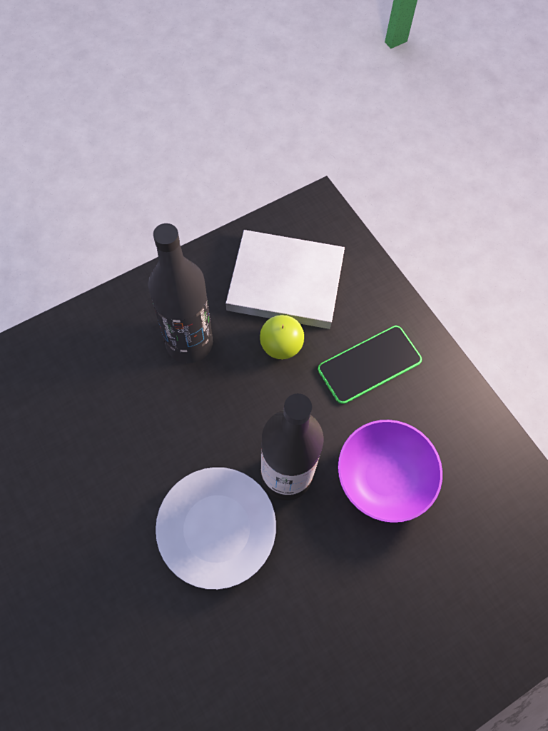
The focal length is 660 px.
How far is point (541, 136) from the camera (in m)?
2.286
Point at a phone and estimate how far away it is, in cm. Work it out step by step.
Position in the image: (369, 365)
Edges: (327, 386), (410, 342)
Apparent size = √((410 − 327)² + (386 − 342)²) = 94 px
Physical size ≈ 15.5 cm
Distance from the camera = focal length × physical size ÷ apparent size = 660 × 15.5 ÷ 94 = 108.8 cm
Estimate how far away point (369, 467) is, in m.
0.990
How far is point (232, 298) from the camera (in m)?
1.071
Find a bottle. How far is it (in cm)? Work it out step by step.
Position in the image: (180, 299)
Edges: (151, 297), (205, 289)
Apparent size = √((205 − 151)² + (297 − 289)²) = 55 px
Physical size ≈ 7.2 cm
Distance from the camera = focal length × physical size ÷ apparent size = 660 × 7.2 ÷ 55 = 86.4 cm
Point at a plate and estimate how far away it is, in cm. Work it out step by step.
Position in the image: (215, 528)
Edges: (215, 467), (215, 588)
Apparent size = 588 − 467 = 121 px
Physical size ≈ 16.6 cm
Distance from the camera = focal length × physical size ÷ apparent size = 660 × 16.6 ÷ 121 = 90.5 cm
